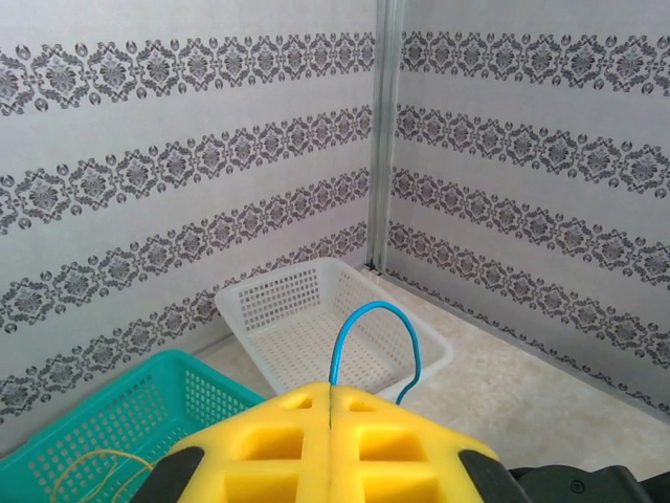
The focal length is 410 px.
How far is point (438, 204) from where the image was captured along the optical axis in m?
0.87

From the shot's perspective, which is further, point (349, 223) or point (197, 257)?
point (349, 223)

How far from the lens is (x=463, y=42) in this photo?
2.330 ft

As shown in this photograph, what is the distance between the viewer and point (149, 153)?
23.16 inches

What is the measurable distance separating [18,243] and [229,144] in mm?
325

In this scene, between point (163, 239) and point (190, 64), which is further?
point (163, 239)

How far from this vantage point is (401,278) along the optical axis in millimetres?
1025

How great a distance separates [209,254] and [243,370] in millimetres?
210

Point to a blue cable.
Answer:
[369,306]

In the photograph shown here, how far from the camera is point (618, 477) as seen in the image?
20.0cm

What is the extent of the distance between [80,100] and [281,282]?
1.420 feet

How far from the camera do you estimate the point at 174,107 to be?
0.59m

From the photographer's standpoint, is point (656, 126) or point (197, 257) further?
point (197, 257)

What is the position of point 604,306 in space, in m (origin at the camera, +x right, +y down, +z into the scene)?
(0.469, 0.087, 0.692)

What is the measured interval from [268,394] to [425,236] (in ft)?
1.60

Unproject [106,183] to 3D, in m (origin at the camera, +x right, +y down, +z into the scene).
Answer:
(-0.305, -0.098, 0.562)

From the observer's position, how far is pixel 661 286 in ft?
2.03

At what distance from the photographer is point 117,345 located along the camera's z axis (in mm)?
659
